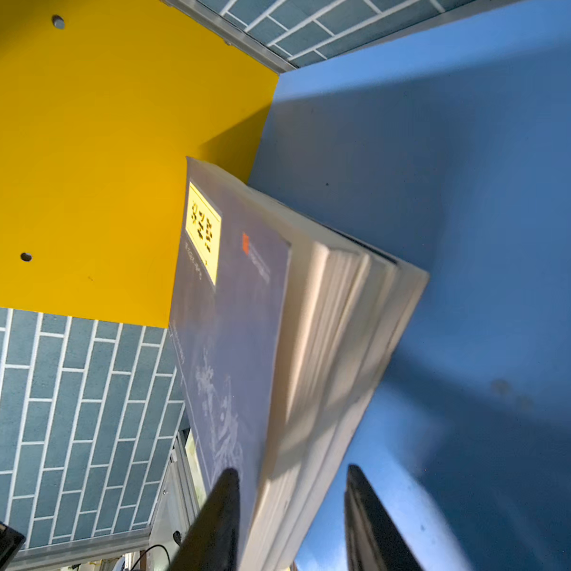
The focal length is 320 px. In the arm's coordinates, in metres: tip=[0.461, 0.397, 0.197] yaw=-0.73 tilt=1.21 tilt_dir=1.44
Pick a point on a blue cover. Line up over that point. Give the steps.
Blue cover: at (225, 387)
Where the gripper would land: (281, 483)
Error right in the image: about -0.036 m
Error up in the image: about 0.031 m
Image right, in the arm's axes = (cos(yaw), sin(yaw)) = (cos(-0.73), sin(-0.73)) = (0.745, -0.667)
Image up, in the arm's axes = (-sin(yaw), cos(yaw)) = (0.667, 0.745)
Move = error right * image right + error up * image up = -0.036 * (0.745, -0.667) + 0.031 * (0.667, 0.745) = (-0.006, 0.047) m
Goal = tip + move = (0.461, 0.397) + (-0.006, 0.047) = (0.455, 0.444) m
Distance to move = sqrt((-0.006)^2 + 0.047^2) = 0.047 m
Already lined up (within 0.02 m)? 0.047 >= 0.02, so no
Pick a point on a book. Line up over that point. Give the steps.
Book: at (307, 355)
Where the gripper would land: (281, 483)
Error right in the image: about 0.023 m
Error up in the image: about 0.030 m
Image right, in the arm's axes = (cos(yaw), sin(yaw)) = (cos(-0.73), sin(-0.73)) = (0.745, -0.667)
Image up, in the arm's axes = (-sin(yaw), cos(yaw)) = (0.667, 0.745)
Move = error right * image right + error up * image up = 0.023 * (0.745, -0.667) + 0.030 * (0.667, 0.745) = (0.037, 0.007) m
Goal = tip + move = (0.461, 0.397) + (0.037, 0.007) = (0.498, 0.404) m
Distance to move = sqrt(0.037^2 + 0.007^2) = 0.038 m
Already lined up (within 0.02 m)? 0.038 >= 0.02, so no
